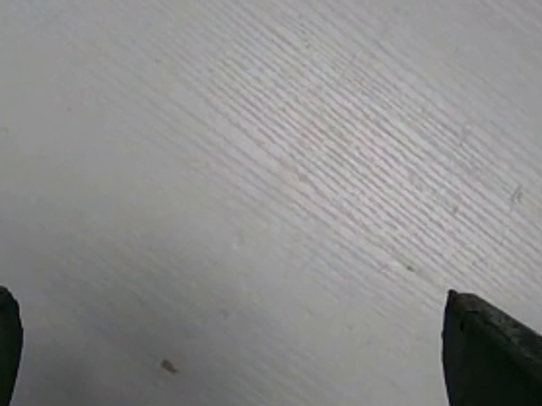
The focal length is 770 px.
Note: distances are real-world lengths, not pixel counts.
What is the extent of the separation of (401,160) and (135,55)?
0.111 meters

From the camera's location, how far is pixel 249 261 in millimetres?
297

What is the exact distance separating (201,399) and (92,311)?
2.13 inches

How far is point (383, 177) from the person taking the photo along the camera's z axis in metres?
0.301

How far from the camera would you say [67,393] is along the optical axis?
0.291 metres

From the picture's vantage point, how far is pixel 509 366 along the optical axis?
0.108 meters

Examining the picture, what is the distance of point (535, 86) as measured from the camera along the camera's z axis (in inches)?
12.03

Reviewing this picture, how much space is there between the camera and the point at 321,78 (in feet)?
0.984

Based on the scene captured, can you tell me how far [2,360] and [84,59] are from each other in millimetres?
179

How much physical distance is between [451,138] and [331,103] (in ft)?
0.163

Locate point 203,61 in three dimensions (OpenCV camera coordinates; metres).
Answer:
(-0.026, -0.055, 0.297)

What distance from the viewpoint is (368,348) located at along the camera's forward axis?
299mm

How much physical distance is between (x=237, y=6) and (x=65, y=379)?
0.159 m

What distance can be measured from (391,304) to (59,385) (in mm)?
133

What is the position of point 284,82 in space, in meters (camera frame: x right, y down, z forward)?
(0.005, -0.047, 0.299)

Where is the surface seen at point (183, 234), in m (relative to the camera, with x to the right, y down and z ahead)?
(-0.034, 0.012, 0.295)

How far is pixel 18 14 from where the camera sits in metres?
0.293

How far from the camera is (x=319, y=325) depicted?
0.298 meters
